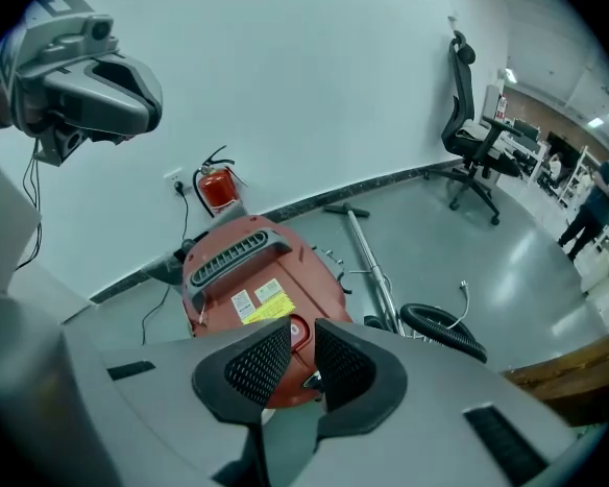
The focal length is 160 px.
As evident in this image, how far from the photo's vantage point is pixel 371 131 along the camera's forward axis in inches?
27.06

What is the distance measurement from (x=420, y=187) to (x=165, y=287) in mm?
1777

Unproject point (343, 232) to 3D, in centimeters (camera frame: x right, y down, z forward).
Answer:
(20.0, -5.8, 79.2)

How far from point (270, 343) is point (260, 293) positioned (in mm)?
95

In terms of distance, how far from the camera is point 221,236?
235mm

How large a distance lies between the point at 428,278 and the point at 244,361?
77.0 cm

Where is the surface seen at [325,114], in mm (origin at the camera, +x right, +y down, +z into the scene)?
(93, -553, 556)

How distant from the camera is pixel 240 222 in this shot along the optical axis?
9.99 inches

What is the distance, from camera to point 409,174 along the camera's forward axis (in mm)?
1043

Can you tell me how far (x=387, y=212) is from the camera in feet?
2.808

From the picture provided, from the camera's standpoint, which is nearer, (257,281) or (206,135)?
(257,281)

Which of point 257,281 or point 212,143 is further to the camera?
point 212,143

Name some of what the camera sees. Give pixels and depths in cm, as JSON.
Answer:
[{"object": "small round button", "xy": [295, 334], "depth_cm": 15.6}]

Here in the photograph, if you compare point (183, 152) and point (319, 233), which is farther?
point (319, 233)

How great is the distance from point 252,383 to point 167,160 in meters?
0.721

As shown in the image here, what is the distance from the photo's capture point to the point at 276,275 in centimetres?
19.3

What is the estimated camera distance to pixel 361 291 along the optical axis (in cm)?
59.7

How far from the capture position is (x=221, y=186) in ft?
1.632
